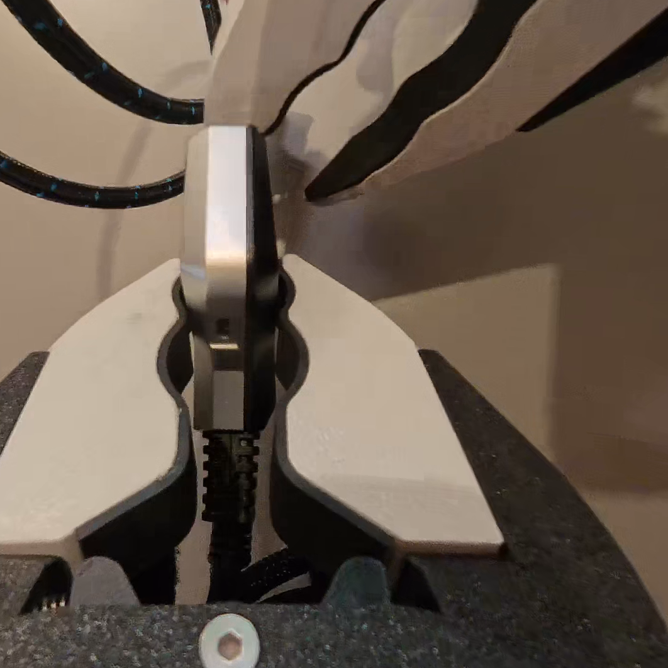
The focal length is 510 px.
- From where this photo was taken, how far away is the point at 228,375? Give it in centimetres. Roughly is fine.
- approx. 11 centimetres
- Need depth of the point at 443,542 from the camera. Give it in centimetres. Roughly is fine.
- approx. 7 centimetres
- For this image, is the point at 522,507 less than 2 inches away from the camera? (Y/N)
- N
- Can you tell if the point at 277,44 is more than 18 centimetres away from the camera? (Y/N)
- N
